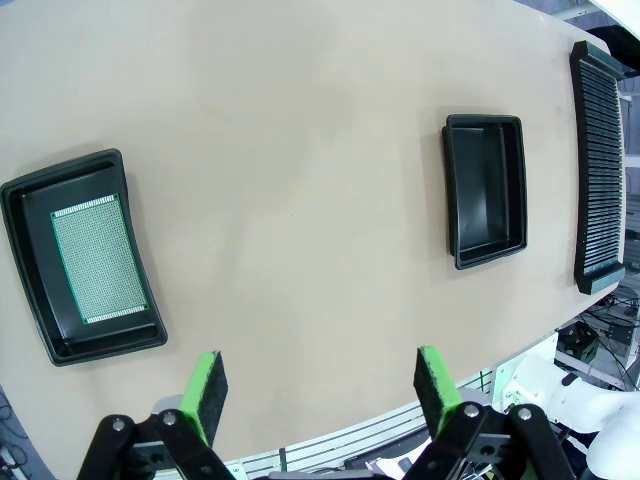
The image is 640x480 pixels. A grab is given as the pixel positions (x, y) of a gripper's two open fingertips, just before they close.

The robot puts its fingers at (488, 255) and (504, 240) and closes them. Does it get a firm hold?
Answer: No

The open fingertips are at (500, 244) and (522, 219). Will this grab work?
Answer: No

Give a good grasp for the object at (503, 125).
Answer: [[486, 139], [487, 105]]

